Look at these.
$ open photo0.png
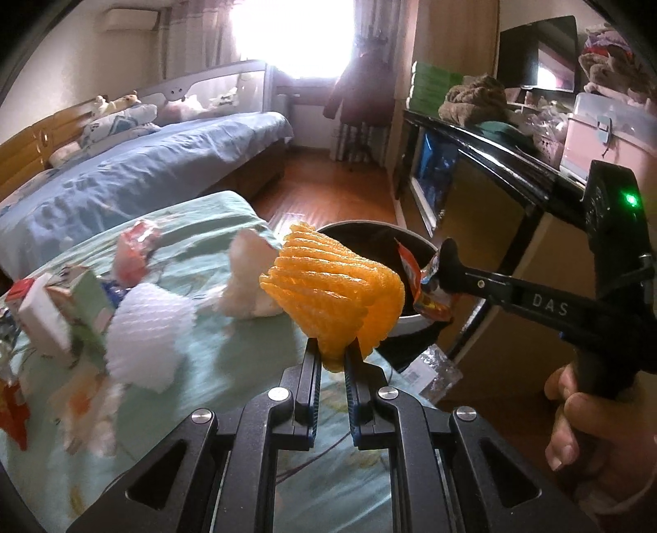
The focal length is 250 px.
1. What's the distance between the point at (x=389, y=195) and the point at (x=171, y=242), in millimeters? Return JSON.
{"estimate_mm": 1598}
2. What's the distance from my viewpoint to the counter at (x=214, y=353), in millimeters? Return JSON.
{"estimate_mm": 184}
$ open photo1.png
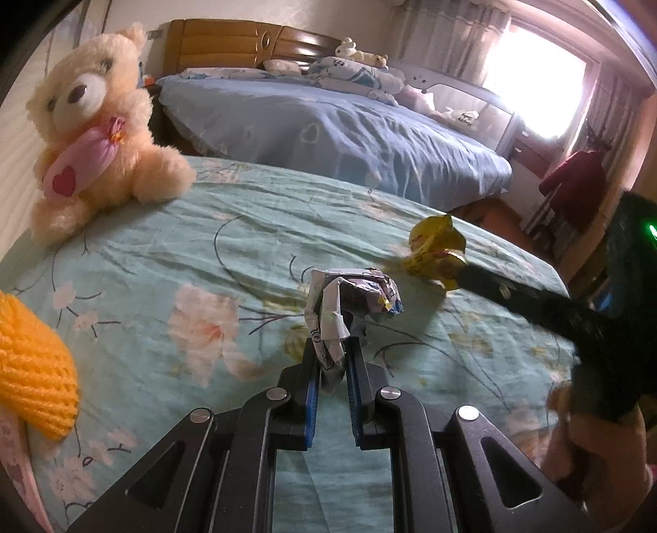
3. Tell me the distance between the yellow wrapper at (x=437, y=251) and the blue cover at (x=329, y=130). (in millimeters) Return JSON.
{"estimate_mm": 285}
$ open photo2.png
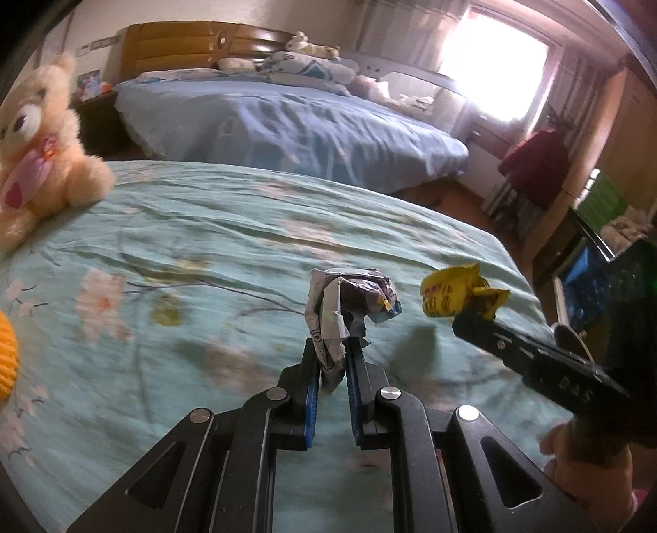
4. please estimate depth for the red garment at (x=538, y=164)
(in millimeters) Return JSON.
{"estimate_mm": 1438}
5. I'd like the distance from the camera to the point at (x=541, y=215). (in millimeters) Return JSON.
{"estimate_mm": 1708}
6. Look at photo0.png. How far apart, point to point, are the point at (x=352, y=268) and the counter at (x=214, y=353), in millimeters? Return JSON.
{"estimate_mm": 139}
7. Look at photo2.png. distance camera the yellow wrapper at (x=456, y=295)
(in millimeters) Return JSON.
{"estimate_mm": 157}
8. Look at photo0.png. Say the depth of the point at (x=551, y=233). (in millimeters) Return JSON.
{"estimate_mm": 279}
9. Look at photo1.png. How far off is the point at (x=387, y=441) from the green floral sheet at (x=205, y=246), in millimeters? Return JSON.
{"estimate_mm": 194}
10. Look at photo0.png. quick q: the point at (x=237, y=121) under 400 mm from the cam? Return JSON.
{"estimate": false}
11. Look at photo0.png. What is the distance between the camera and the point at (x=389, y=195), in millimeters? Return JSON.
{"estimate_mm": 1661}
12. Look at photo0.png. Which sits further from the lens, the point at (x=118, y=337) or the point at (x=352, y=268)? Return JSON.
{"estimate": "point at (x=118, y=337)"}
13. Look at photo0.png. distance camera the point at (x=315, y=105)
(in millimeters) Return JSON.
{"estimate_mm": 2041}
